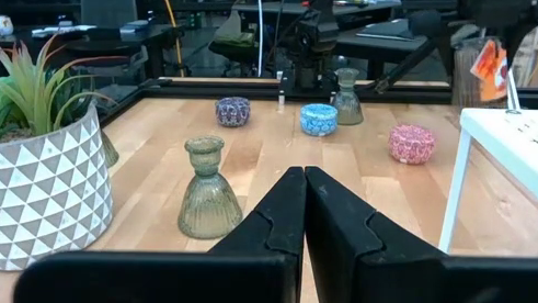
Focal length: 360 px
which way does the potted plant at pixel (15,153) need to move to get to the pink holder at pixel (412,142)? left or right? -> Right
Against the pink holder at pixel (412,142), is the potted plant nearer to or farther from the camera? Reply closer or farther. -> Closer
